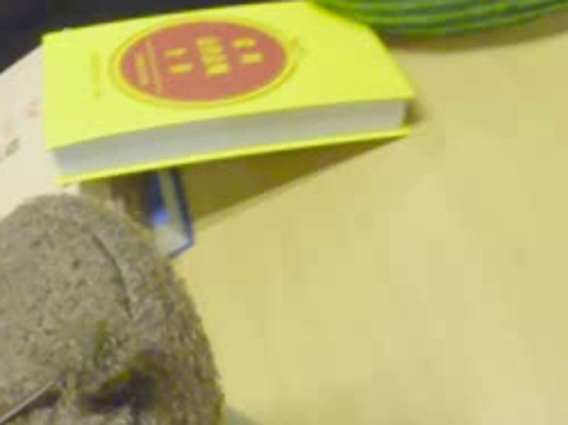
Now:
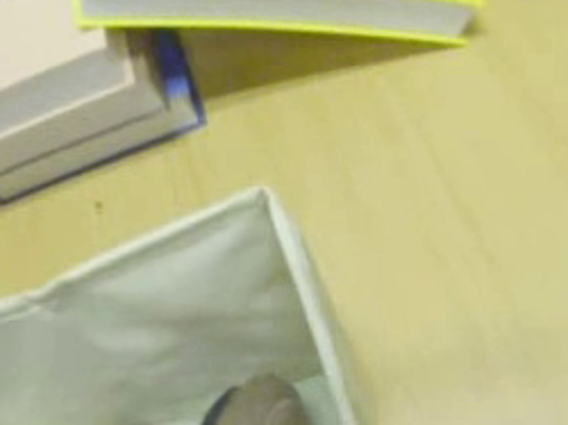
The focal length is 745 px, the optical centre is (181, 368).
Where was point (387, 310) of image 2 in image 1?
[333, 397]
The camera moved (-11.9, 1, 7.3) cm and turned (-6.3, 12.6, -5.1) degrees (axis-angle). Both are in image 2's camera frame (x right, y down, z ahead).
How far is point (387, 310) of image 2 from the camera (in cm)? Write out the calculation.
Match in image 1: (333, 397)
Lens distortion: too large to triangulate
Depth ≈ 39.2 cm
